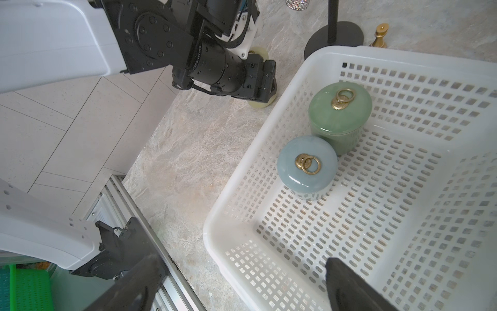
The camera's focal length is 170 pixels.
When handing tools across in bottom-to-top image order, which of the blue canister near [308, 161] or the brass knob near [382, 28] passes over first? the blue canister
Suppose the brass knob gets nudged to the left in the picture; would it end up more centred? yes
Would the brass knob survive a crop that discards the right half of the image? no
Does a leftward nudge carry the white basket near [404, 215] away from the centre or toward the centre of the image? toward the centre
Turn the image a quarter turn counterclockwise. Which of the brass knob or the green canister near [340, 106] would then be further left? the brass knob
